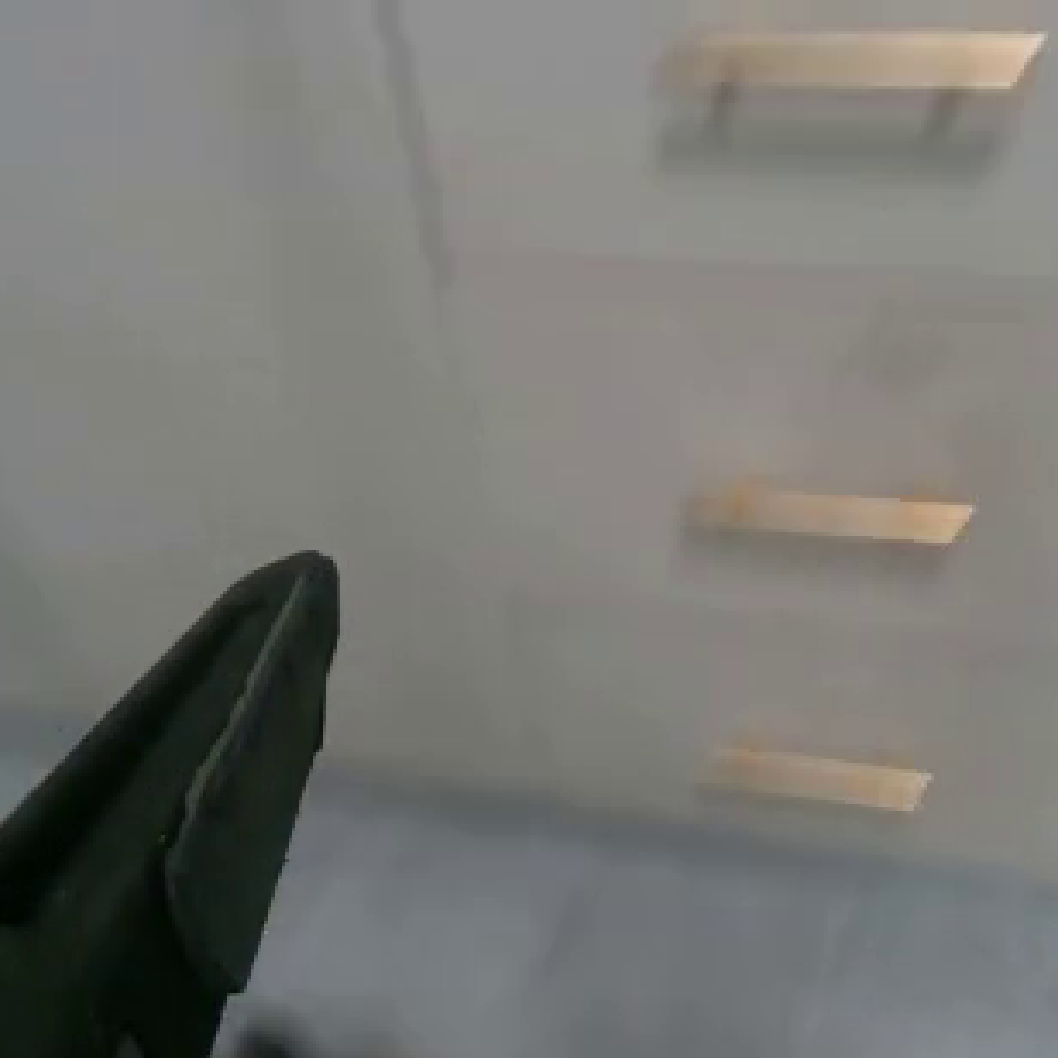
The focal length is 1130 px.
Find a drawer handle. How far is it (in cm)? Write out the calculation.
Location: (750, 771)
Endpoints: (710, 764), (921, 794)
Apparent span = √((921 − 710)² + (794 − 764)²) = 213 px
Actual span ≈ 15.1 cm
Distance = focal length × actual span ÷ apparent span = 1130 × 15.1 ÷ 213 = 80.1 cm
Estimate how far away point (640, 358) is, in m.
0.58
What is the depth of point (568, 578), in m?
0.71
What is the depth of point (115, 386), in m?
0.66
